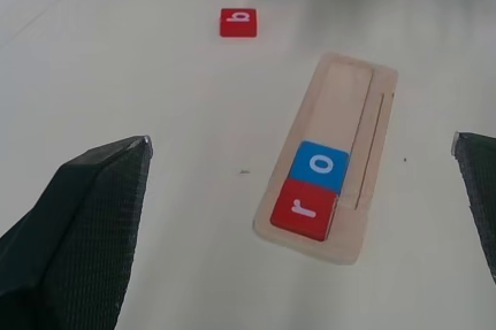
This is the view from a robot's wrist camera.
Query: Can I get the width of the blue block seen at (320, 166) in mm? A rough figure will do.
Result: 35
